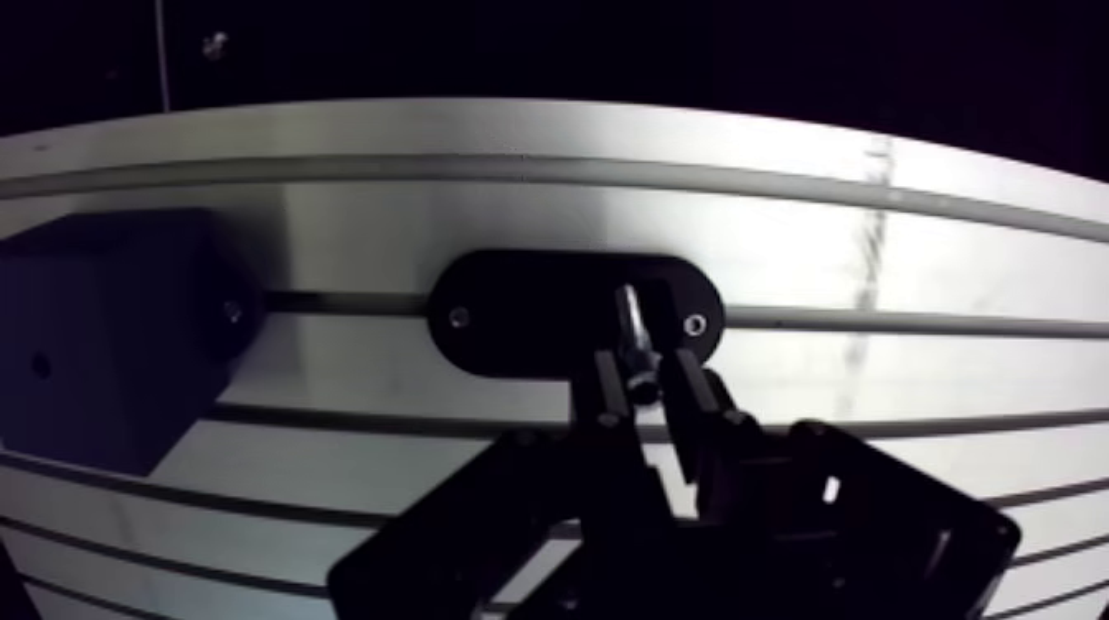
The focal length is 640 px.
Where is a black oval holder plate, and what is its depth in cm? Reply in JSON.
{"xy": [522, 304], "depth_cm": 21.6}
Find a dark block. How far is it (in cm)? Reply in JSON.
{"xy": [132, 295], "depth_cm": 16.7}
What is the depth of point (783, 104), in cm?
20.2
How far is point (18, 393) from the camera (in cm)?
16.4
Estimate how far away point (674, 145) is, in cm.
20.7
